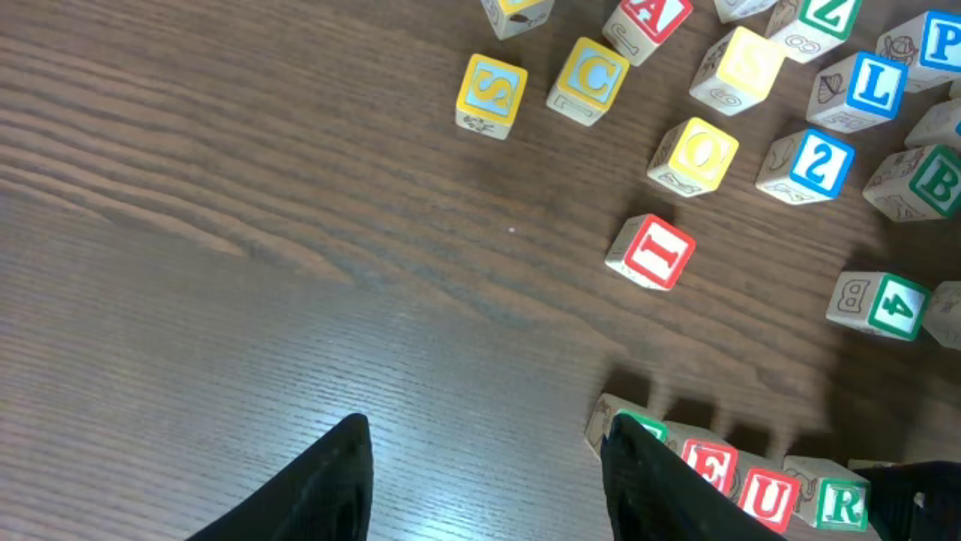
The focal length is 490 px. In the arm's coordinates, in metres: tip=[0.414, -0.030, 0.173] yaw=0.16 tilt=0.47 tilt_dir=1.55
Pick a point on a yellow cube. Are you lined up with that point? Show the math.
Yellow cube: pixel (496, 80)
Spot straight below the gripper: (452, 331)
Offset right in the image ≈ 0.019 m
Offset up in the image ≈ 0.130 m
Image right, in the arm's axes = (cos(yaw), sin(yaw)) = (cos(0.16), sin(0.16)) = (0.987, 0.159)
Image up, in the arm's axes = (-sin(yaw), cos(yaw)) = (-0.159, 0.987)
Move = offset right × image right + offset up × image up = 0.019 × (0.987, 0.159) + 0.130 × (-0.159, 0.987) = (-0.002, 0.131) m
Goal = tip + move = (0.414, -0.030) + (-0.002, 0.131) = (0.412, 0.101) m
Distance to move = √((-0.002)² + 0.131²) = 0.131 m
Lined up (within 0.02 m)? 0.131 ≥ 0.02, so no
